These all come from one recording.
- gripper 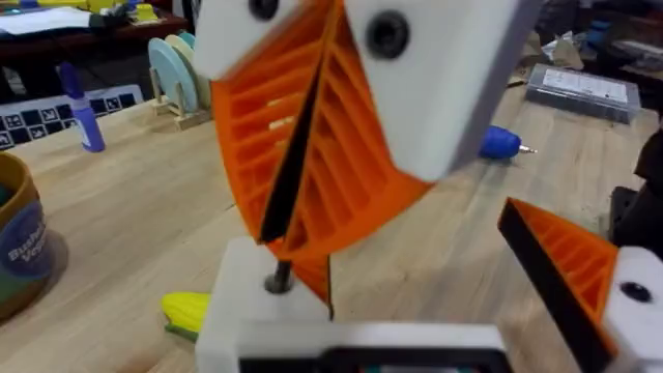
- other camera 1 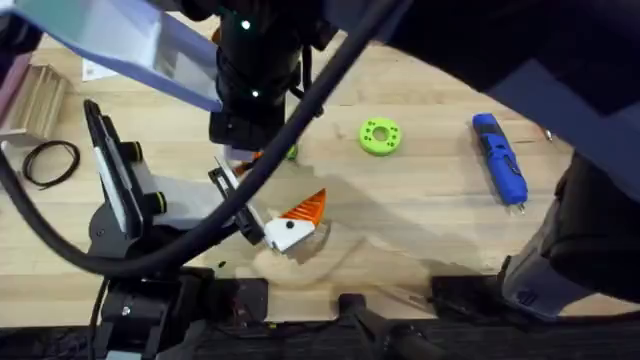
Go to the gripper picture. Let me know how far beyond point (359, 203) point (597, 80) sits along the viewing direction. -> approximately 67.4cm
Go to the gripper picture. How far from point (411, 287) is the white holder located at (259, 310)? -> approximately 28.6cm
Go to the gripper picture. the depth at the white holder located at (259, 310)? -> approximately 10.4cm
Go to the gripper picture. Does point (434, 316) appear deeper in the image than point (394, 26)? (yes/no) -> yes
